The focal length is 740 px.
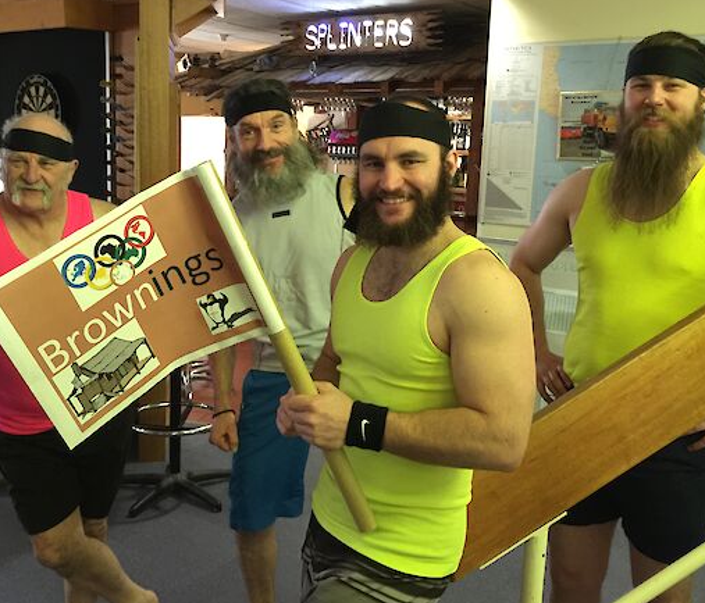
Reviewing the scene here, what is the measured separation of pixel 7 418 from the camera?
201 centimetres

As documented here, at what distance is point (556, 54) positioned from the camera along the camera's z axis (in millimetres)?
3428

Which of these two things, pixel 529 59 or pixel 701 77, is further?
pixel 529 59

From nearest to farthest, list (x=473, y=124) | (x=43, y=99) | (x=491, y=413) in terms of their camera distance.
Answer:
1. (x=491, y=413)
2. (x=43, y=99)
3. (x=473, y=124)

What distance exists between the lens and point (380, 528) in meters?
1.25

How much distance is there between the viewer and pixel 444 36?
6.57 meters

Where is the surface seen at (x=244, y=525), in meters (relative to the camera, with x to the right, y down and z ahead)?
(-0.32, 0.67, 2.21)

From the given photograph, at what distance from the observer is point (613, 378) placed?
1.15 meters

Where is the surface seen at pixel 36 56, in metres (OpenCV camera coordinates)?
(-1.93, -1.50, 4.45)

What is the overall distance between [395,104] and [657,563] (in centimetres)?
120

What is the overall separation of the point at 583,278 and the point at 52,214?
56.4 inches

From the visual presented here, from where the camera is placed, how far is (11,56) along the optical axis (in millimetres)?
4584

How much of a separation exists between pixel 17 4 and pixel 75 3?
577mm

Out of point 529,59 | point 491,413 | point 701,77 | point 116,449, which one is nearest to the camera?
point 491,413

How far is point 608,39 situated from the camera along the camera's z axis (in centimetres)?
329

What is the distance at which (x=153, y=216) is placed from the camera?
1140mm

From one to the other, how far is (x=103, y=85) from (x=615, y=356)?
345 centimetres

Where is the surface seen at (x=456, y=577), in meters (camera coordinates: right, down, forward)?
(0.18, 0.48, 1.29)

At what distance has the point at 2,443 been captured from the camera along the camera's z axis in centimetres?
204

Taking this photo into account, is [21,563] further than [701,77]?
Yes

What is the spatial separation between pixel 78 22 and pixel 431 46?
3457mm

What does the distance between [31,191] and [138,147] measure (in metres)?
1.43
